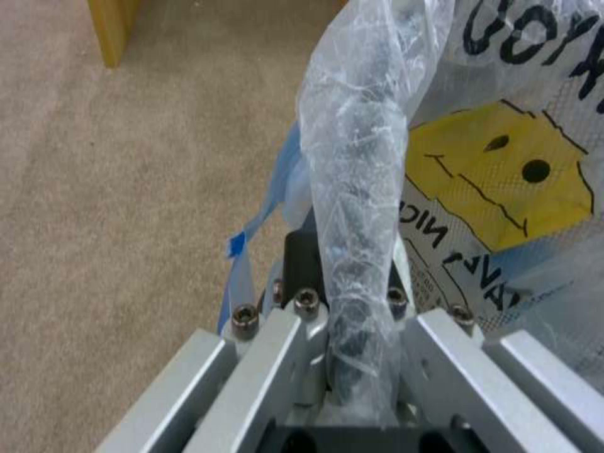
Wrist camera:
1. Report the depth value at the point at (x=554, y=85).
15.5 cm
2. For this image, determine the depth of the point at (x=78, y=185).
51.3 cm
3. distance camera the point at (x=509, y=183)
19.7 cm
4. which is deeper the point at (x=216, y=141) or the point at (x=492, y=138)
the point at (x=216, y=141)
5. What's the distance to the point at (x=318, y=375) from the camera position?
9.6 cm
